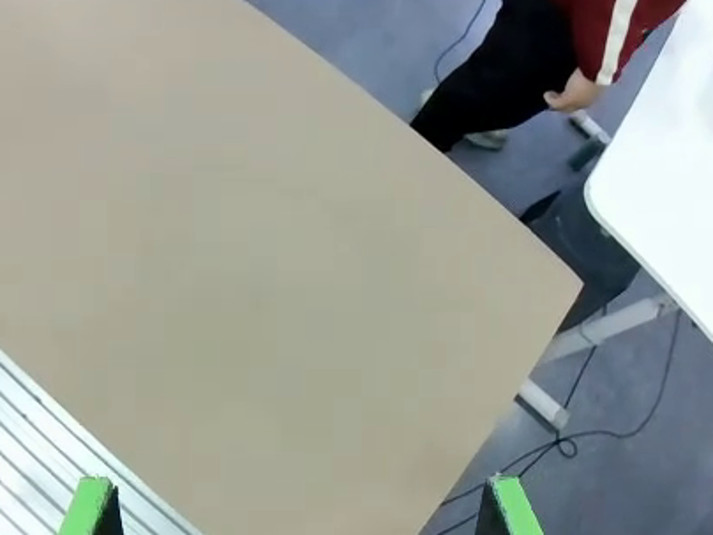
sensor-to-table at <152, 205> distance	0.77 m
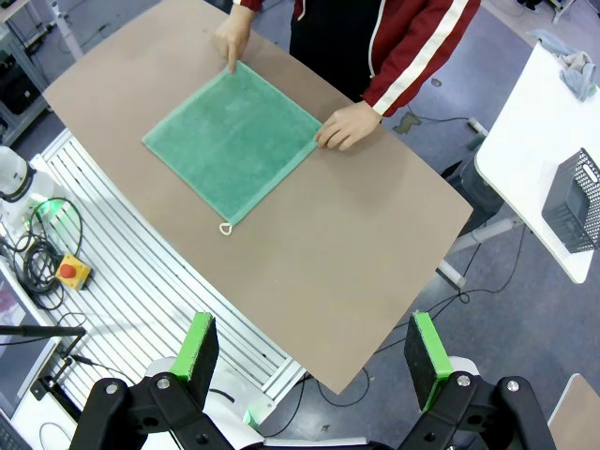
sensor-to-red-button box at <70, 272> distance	0.72 m
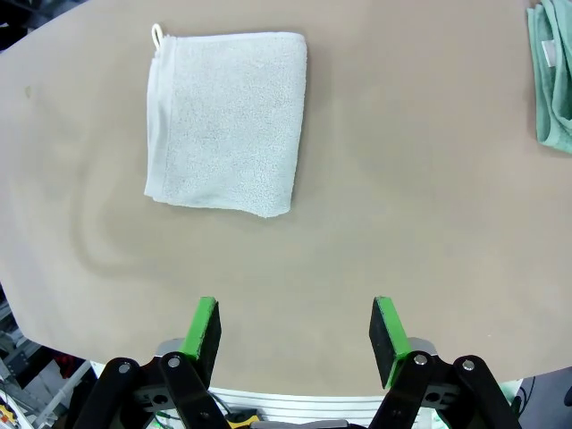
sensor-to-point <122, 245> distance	0.41 m
